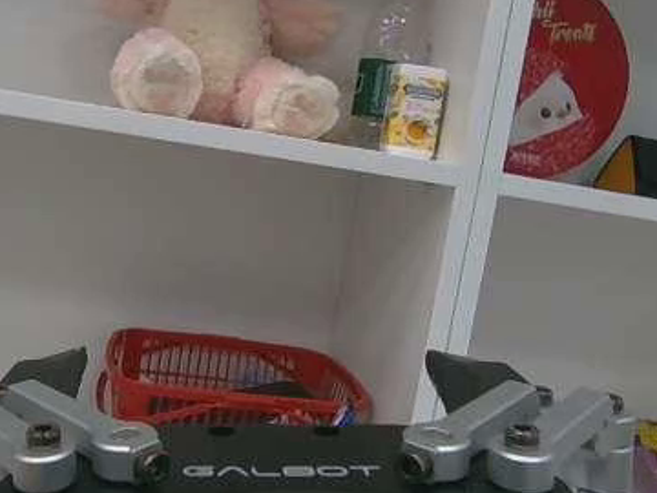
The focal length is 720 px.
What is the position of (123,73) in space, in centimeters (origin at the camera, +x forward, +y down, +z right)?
(54.4, -13.7, -16.3)

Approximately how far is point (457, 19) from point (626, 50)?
26.7 centimetres

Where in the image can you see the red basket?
(227,378)

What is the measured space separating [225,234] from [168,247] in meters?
0.065

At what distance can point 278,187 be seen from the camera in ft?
2.627

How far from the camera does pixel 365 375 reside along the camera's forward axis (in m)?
0.734

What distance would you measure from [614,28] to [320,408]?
0.510 metres

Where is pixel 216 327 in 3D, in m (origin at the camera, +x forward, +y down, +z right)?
(0.808, 0.091, -0.128)

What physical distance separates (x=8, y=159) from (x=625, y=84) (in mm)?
667

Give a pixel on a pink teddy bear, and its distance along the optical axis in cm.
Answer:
[214, 2], 63.0 cm

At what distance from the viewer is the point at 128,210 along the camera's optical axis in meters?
0.757

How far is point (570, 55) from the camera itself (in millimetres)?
787

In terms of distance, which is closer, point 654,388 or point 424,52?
point 424,52

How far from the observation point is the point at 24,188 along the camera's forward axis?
722 millimetres

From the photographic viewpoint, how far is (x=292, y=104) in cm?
58.5

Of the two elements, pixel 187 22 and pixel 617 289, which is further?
pixel 617 289

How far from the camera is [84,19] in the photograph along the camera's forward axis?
2.334 feet

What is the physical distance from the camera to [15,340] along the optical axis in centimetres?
74.6

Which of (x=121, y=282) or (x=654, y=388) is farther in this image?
(x=654, y=388)
